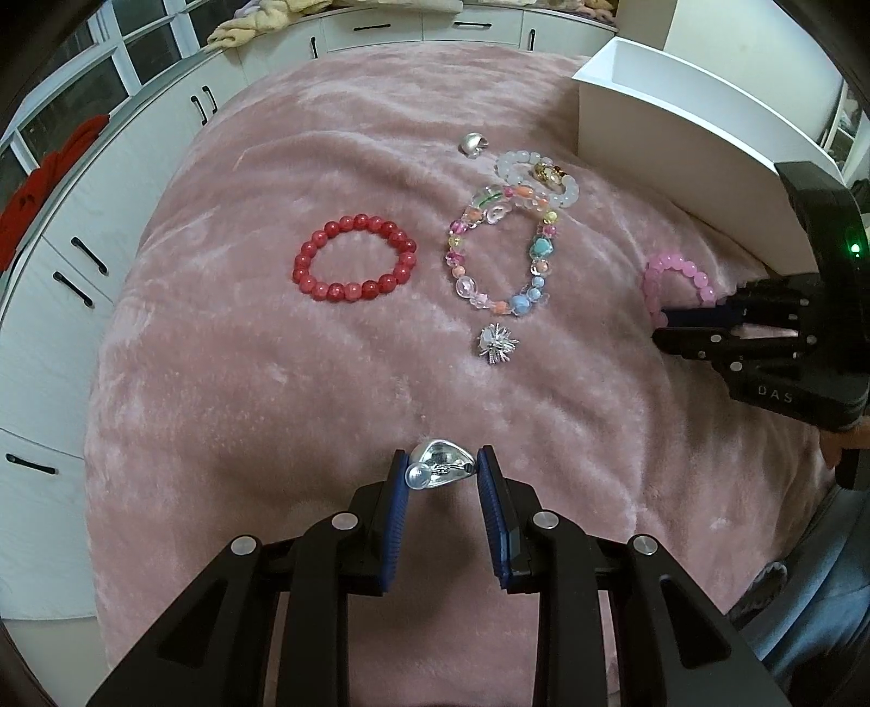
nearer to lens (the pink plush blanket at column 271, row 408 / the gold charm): the pink plush blanket
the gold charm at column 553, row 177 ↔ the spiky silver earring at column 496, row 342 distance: 15.0 cm
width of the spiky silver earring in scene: 1.8 cm
